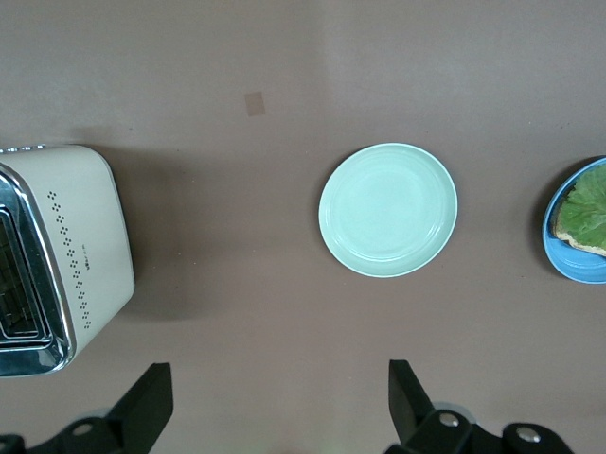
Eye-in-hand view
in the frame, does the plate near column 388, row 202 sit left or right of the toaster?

right

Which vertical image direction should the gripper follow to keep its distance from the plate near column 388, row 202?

down

